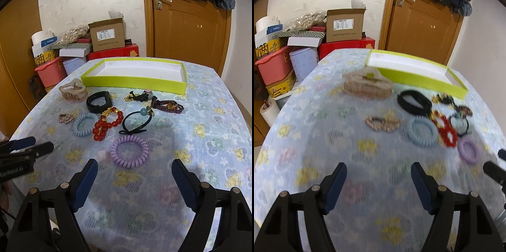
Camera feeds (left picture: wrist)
Would the shallow lime-green cardboard tray at 134,80 be more than 110 mm from the camera in this shot?
[a] No
[b] Yes
b
100 mm — is the small glittery ornament at 67,117 closer than that to the camera?
[a] No
[b] Yes
a
Is it the worktop at 212,136 or the surface at 93,101 that's closer to the camera?
[a] the surface at 93,101
[b] the worktop at 212,136
b
